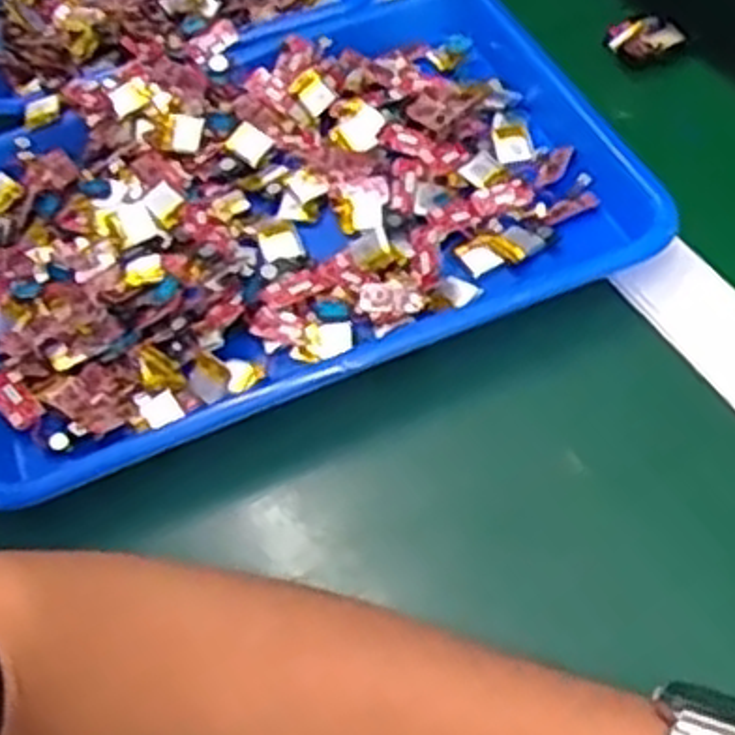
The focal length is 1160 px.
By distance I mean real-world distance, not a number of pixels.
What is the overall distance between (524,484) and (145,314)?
0.625 feet

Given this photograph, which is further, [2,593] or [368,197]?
[368,197]

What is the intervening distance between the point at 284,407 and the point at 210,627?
16.0cm

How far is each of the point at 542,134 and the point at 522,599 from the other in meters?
0.26

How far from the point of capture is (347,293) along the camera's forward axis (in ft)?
1.74

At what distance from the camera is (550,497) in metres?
0.46

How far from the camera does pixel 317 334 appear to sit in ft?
1.70

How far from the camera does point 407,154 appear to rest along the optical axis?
572mm

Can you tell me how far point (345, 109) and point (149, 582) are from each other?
304 mm

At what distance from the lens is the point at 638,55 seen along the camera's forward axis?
24.18 inches

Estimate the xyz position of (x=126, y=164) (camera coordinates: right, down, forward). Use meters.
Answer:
(-0.120, -0.102, 0.576)

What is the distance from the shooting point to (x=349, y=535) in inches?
18.38

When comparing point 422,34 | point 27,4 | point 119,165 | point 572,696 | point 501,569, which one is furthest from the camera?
point 27,4

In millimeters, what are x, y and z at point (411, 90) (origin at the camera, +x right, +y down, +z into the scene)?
(23, -147, 607)

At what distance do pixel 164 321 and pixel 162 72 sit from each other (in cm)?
16.4

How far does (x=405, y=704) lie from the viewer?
0.35 meters

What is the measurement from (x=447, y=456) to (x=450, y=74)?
239 mm

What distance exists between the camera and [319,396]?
514 millimetres

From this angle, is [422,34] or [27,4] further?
[27,4]

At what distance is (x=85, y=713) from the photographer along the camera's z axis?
359 mm

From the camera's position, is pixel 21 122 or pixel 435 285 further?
pixel 21 122

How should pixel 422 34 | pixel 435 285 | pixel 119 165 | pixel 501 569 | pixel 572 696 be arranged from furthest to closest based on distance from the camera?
pixel 422 34, pixel 119 165, pixel 435 285, pixel 501 569, pixel 572 696

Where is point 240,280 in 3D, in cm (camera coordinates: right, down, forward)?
(-5.8, -4.0, 53.0)
